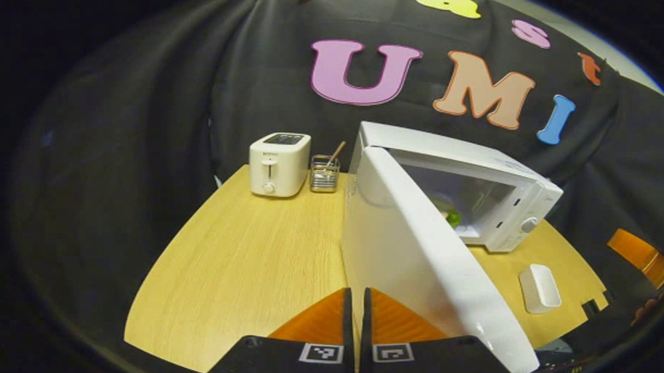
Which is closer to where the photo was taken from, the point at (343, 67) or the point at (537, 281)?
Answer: The point at (537, 281).
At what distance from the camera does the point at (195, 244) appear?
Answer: 35.7 cm.
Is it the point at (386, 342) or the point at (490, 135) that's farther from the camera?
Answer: The point at (490, 135).
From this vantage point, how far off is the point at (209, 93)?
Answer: 61.7 cm.
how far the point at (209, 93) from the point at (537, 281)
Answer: 102.1 cm.
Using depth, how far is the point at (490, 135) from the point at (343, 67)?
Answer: 53.8 cm.
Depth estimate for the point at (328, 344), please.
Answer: 7.7 cm.
